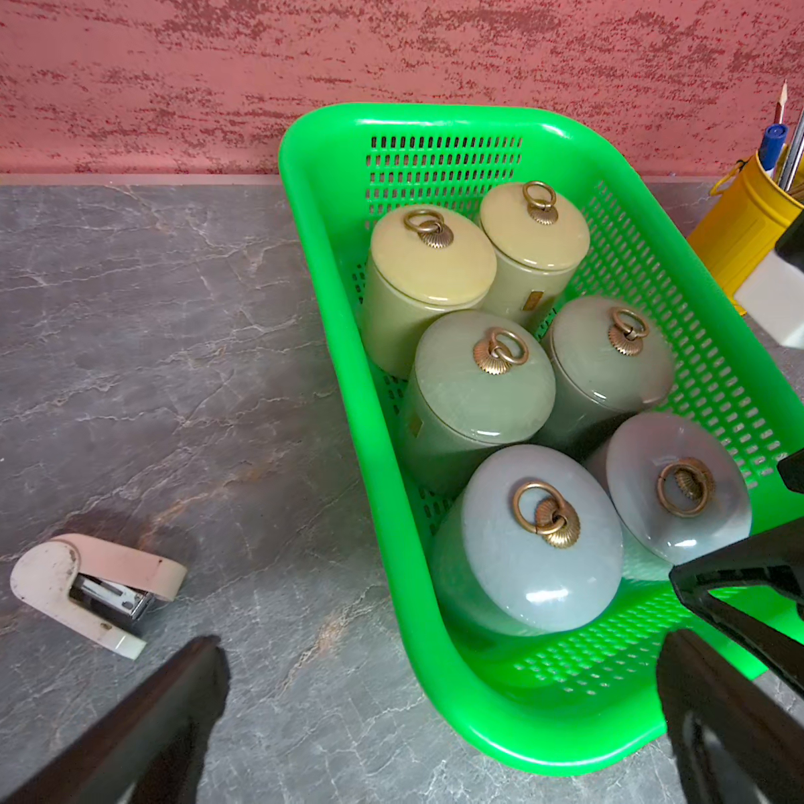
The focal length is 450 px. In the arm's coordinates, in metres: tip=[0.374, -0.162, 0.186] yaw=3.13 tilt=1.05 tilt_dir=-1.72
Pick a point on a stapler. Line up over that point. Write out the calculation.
Stapler: at (96, 584)
Where the gripper would land: (366, 683)
Gap right in the image ≈ -0.136 m
Gap up in the image ≈ 0.037 m
Image right, in the arm's axes = (cos(yaw), sin(yaw)) = (cos(3.13), sin(3.13)) = (-1.000, 0.012)
Image up, in the arm's axes = (-sin(yaw), cos(yaw)) = (-0.012, -1.000)
Move = gap right * image right + gap up * image up = -0.136 * (-1.000, 0.012) + 0.037 * (-0.012, -1.000) = (0.136, -0.039) m
Goal = tip + move = (0.374, -0.162) + (0.136, -0.039) = (0.510, -0.201) m
Length of the move = sqrt(0.136^2 + (-0.039)^2) = 0.141 m
Lined up before moving (within 0.02 m)? 0.141 >= 0.02, so no
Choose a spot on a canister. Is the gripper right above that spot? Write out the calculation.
Canister: at (673, 487)
Where the gripper would land: (366, 683)
Gap right in the image ≈ 0.139 m
Gap up in the image ≈ 0.078 m
Image right, in the arm's axes = (cos(yaw), sin(yaw)) = (cos(3.13), sin(3.13)) = (-1.000, 0.012)
Image up, in the arm's axes = (-sin(yaw), cos(yaw)) = (-0.012, -1.000)
Move = gap right * image right + gap up * image up = 0.139 * (-1.000, 0.012) + 0.078 * (-0.012, -1.000) = (-0.140, -0.076) m
Goal = tip + move = (0.374, -0.162) + (-0.140, -0.076) = (0.234, -0.238) m
Length of the move = sqrt((-0.140)^2 + (-0.076)^2) = 0.159 m
Lined up (within 0.02 m)? 0.159 >= 0.02, so no
